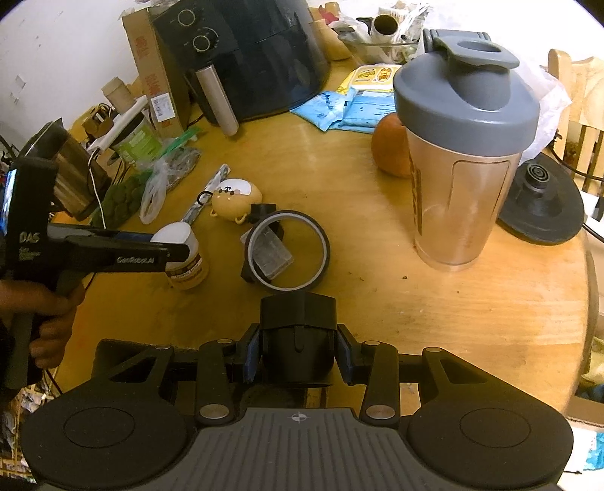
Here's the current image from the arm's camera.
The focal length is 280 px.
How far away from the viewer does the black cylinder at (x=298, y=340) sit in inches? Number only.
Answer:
4.5
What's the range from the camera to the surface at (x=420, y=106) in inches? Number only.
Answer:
4.6
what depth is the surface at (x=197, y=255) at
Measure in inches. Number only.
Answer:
12.1
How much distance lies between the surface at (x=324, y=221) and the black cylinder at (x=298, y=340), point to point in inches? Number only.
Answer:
8.8
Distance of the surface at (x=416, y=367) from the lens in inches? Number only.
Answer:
3.5
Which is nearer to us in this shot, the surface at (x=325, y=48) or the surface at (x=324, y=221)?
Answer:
surface at (x=324, y=221)
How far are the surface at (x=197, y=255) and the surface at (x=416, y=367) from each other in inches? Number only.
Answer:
10.7
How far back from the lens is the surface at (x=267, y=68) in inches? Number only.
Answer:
15.4
